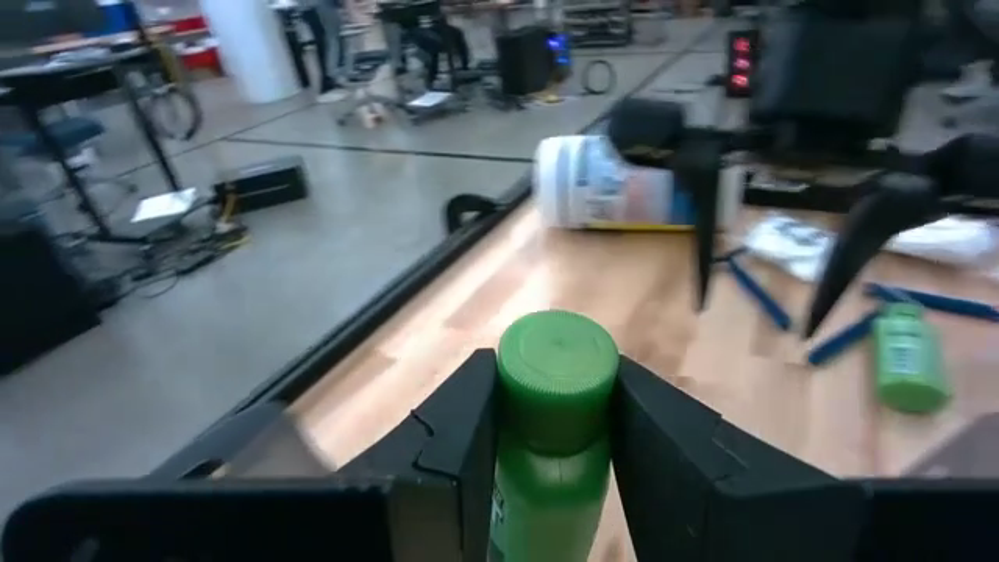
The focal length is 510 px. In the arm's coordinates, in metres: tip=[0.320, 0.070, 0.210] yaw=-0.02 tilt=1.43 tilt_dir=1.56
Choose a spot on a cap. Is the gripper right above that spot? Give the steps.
Cap: at (554, 370)
Where the gripper would land: (550, 373)
Offset right in the picture ≈ 0.000 m
Offset up in the picture ≈ -0.014 m
Picture right, in the arm's axes = (cos(yaw), sin(yaw)) = (cos(-0.02), sin(-0.02)) = (1.000, -0.020)
Picture up, in the arm's axes = (-sin(yaw), cos(yaw)) = (0.020, 1.000)
Move = offset right * picture right + offset up * picture up = 0.000 * (1.000, -0.020) + (-0.014) * (0.020, 1.000) = (0.000, -0.014) m
Goal = tip + move = (0.320, 0.070) + (0.000, -0.014) = (0.320, 0.056) m
Length of the move = sqrt(0.000^2 + (-0.014)^2) = 0.014 m
Lined up (within 0.02 m)? 0.014 < 0.02, so yes
